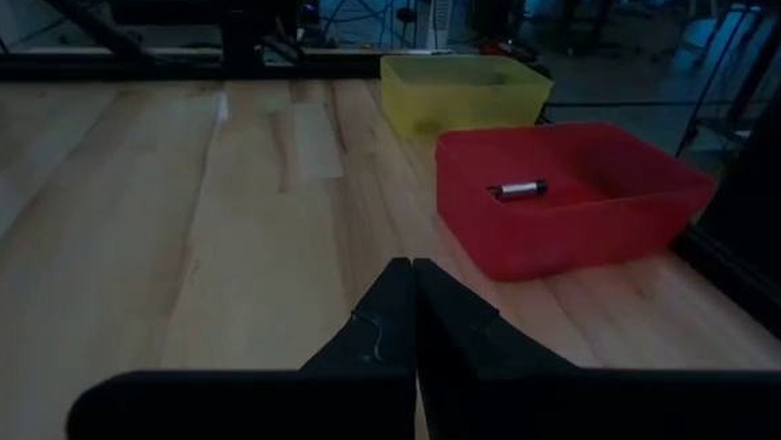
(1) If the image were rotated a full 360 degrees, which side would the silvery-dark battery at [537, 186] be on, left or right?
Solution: Right
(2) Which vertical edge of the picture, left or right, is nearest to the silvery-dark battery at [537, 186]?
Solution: Right
